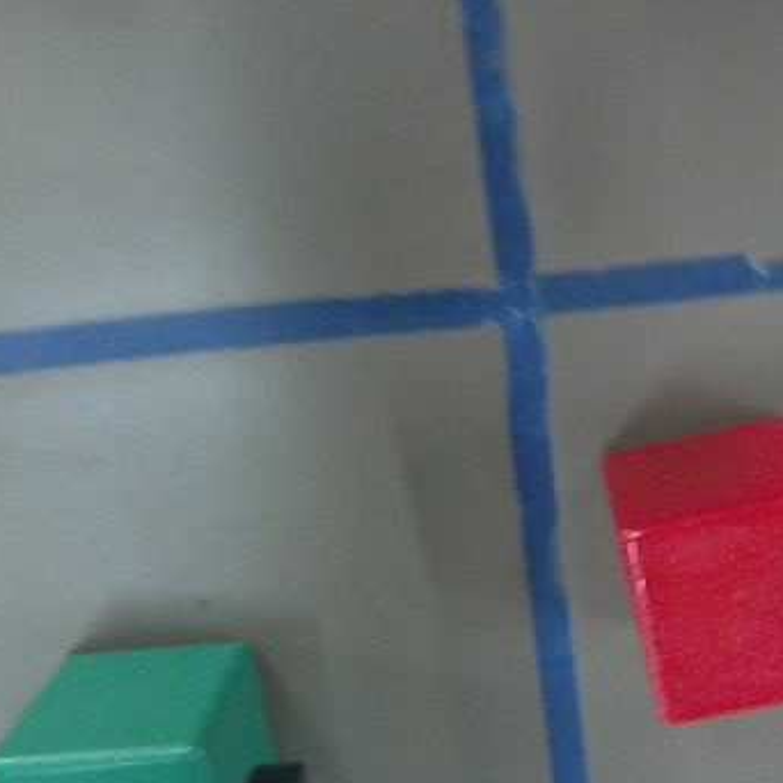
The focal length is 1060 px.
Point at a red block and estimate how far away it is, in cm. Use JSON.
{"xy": [736, 518], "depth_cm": 21.9}
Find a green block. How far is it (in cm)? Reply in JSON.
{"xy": [115, 777], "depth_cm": 23.1}
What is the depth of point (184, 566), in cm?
27.2
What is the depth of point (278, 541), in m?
0.271
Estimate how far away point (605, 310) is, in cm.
26.0
